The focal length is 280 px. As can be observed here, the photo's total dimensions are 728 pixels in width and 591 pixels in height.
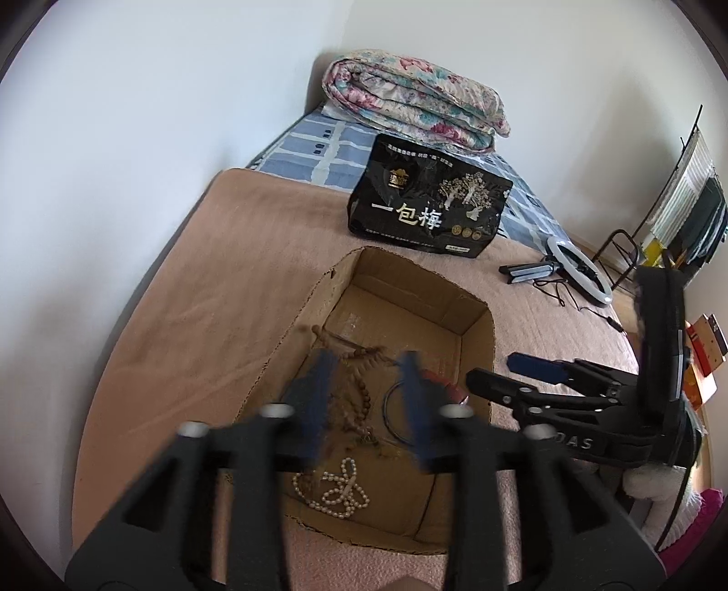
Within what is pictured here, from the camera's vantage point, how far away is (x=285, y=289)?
30.8 cm

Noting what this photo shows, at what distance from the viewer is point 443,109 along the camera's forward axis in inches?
33.89

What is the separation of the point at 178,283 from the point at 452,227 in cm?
38.1

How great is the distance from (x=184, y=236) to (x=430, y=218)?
0.345 m

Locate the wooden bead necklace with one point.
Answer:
[360,387]

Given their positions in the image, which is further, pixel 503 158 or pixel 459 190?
pixel 503 158

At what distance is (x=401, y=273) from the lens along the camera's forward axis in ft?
1.024

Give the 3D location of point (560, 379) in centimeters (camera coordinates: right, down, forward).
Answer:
(15.7, 7.4, 17.6)

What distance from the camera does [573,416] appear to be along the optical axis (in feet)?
0.339

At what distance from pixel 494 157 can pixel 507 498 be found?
4.884 feet

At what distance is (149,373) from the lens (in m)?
0.193

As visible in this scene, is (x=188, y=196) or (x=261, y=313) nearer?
(x=261, y=313)

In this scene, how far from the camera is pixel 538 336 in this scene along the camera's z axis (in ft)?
1.239

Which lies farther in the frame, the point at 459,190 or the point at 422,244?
the point at 422,244

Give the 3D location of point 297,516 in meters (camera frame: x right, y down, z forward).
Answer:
(-0.051, 0.173, 0.154)

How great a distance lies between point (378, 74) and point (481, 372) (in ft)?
3.242

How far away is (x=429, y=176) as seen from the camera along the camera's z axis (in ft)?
1.191

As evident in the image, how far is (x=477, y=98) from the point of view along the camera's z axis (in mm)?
793
